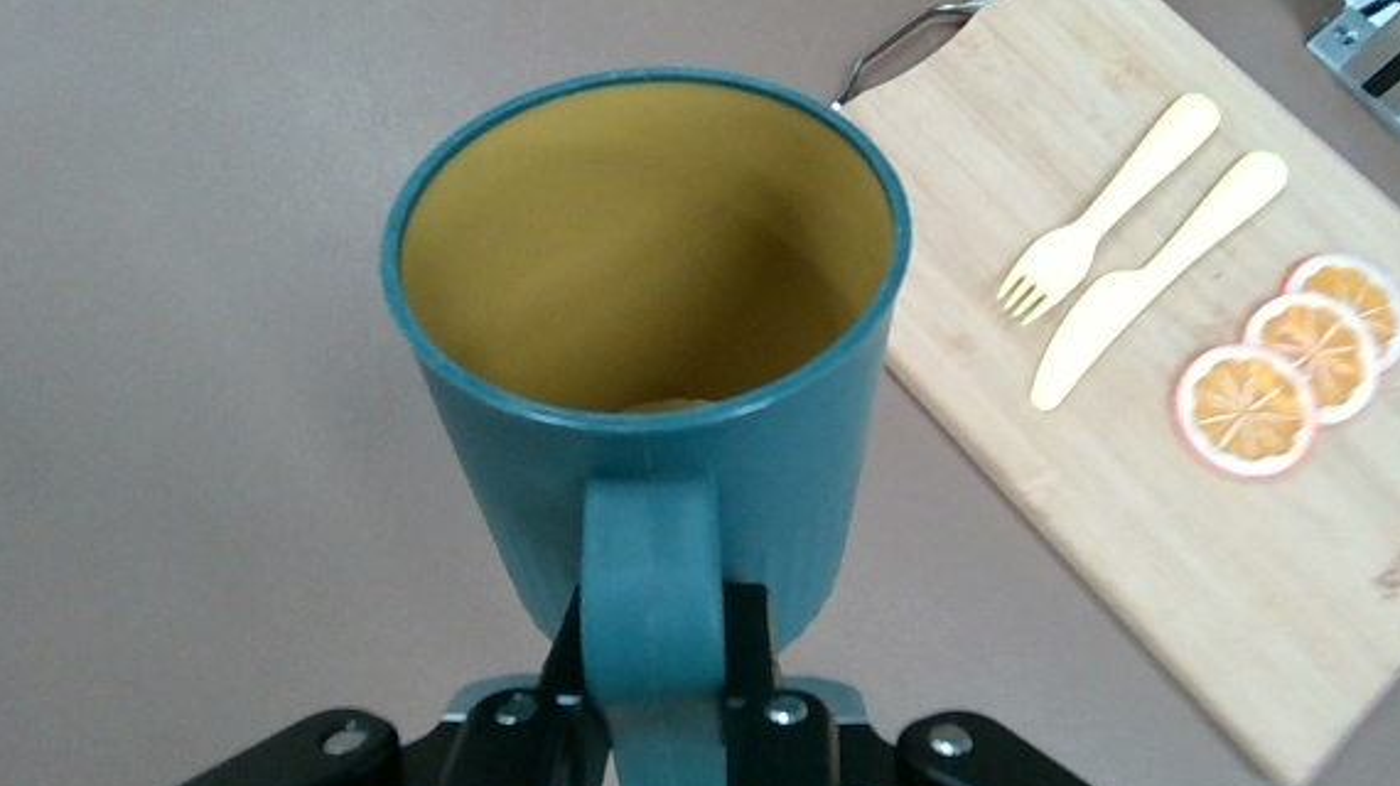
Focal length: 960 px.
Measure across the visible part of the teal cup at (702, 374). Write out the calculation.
Physical size ≈ 11.5 cm
Opposite edges: (572, 81), (811, 620)
Apparent size = √((811 - 572)² + (620 - 81)²) = 590 px
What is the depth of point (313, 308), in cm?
41.9
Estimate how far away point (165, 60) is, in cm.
45.9
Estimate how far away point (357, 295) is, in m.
0.422
